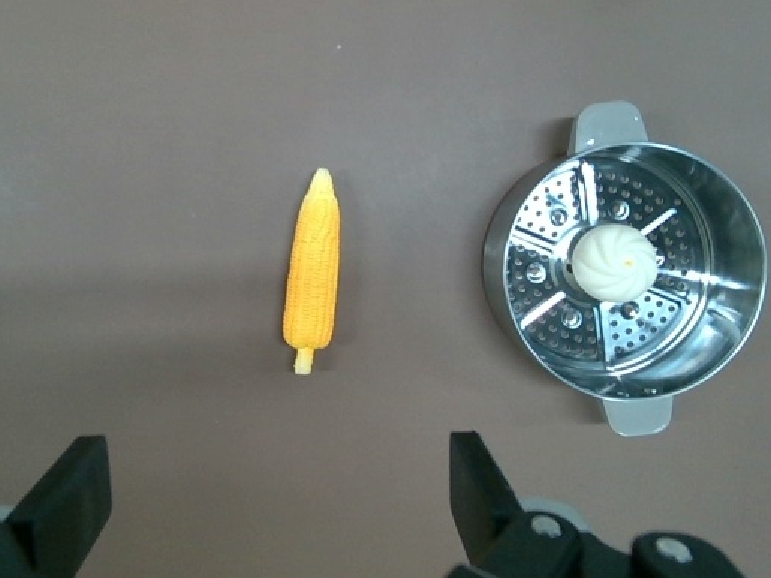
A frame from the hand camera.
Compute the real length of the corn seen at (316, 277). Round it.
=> Best guess, 21 centimetres.
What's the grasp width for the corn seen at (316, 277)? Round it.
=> Around 5 centimetres, I'd say.
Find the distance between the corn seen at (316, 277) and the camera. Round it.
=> 57 centimetres or so.
